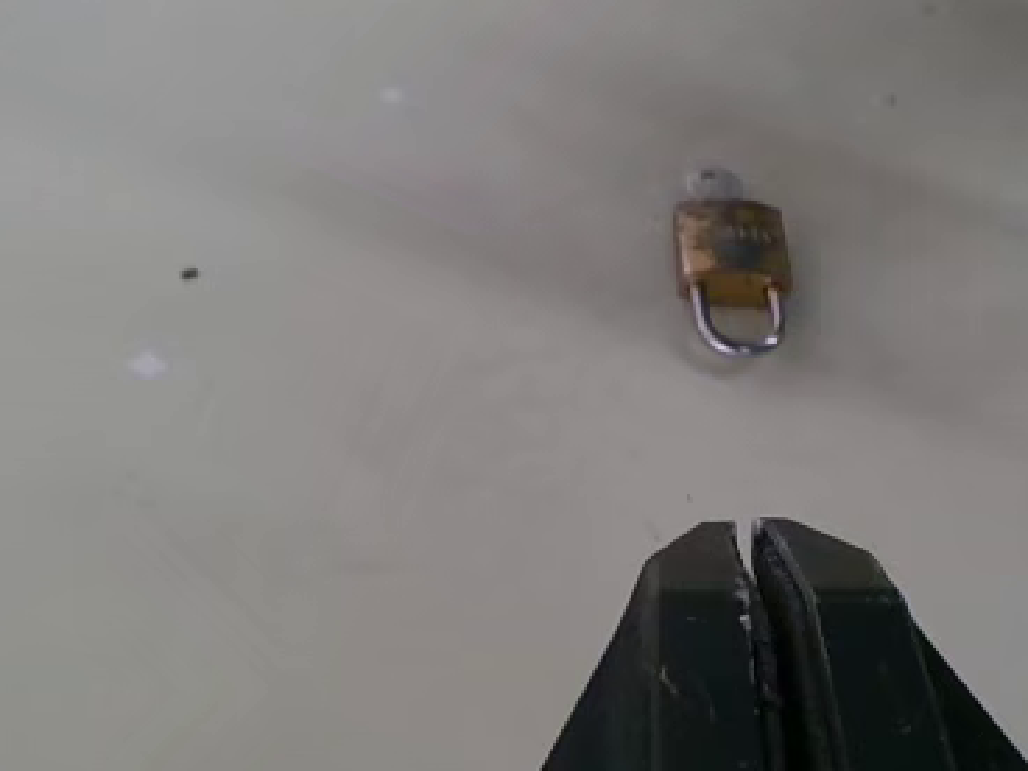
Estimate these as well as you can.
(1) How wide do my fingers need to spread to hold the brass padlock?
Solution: 2.3 cm
